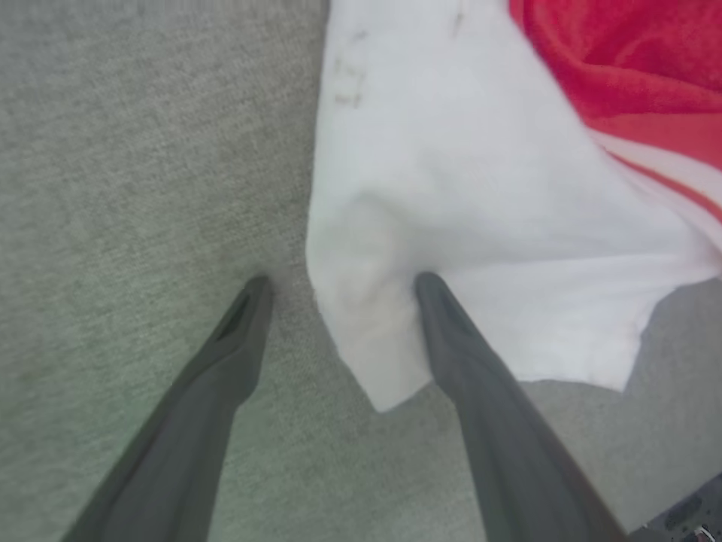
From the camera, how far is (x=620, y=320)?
11.1 centimetres

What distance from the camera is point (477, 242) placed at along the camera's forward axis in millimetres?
98

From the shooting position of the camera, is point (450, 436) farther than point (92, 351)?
Yes

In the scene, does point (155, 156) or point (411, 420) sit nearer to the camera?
point (155, 156)

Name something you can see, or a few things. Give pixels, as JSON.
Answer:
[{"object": "white sleeve", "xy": [469, 189]}]

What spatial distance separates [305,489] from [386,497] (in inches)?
1.02

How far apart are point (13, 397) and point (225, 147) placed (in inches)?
3.24

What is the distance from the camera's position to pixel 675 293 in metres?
0.123

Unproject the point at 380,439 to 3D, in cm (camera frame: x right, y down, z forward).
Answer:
(0.6, 5.0, 11.1)

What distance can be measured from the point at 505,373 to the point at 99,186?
101 mm

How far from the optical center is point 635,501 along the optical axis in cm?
14.0

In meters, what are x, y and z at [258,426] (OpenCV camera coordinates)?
(-0.028, 0.043, 0.103)

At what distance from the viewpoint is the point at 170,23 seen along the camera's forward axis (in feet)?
0.283

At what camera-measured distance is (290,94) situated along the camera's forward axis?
0.092m

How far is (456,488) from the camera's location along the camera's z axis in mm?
121

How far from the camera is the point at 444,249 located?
10.0 cm

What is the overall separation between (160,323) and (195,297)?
0.011 metres

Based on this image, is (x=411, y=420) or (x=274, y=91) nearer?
(x=274, y=91)
